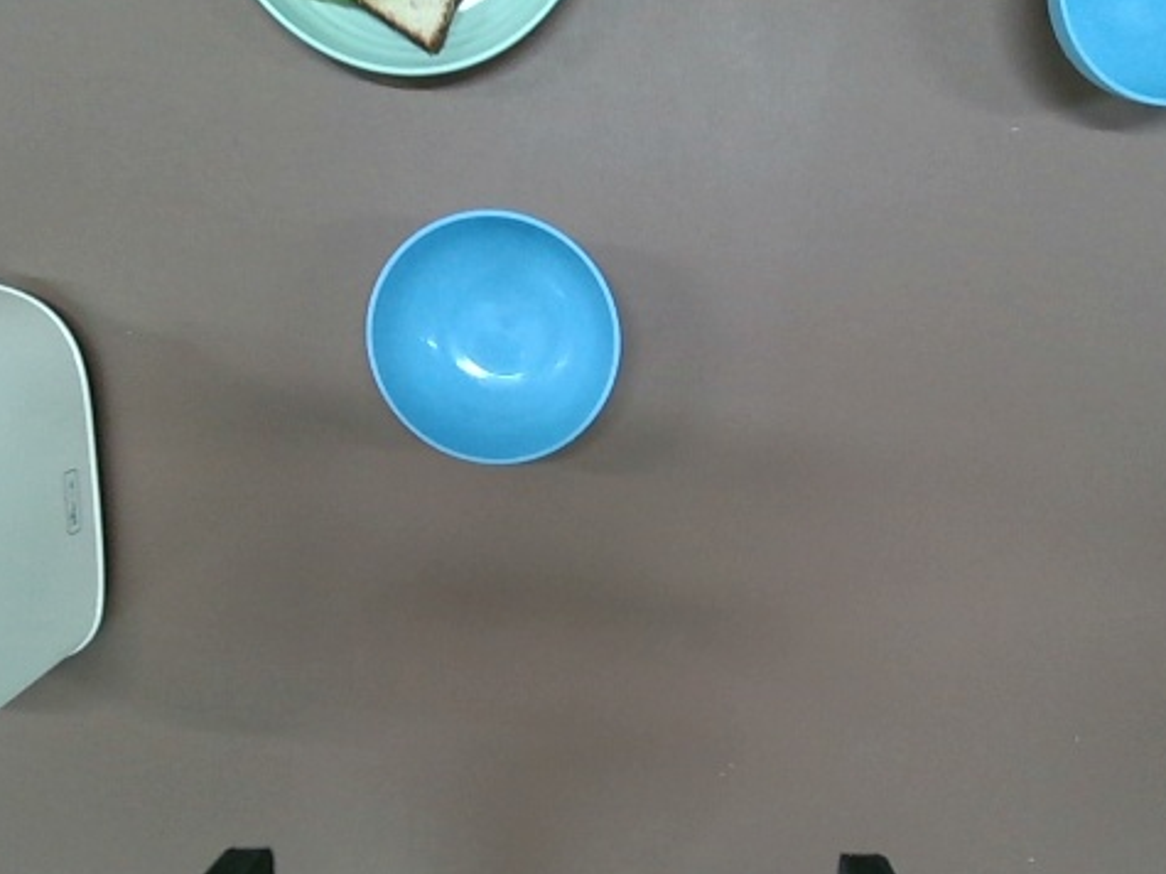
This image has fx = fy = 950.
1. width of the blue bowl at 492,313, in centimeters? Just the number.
14
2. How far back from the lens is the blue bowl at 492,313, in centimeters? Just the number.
54
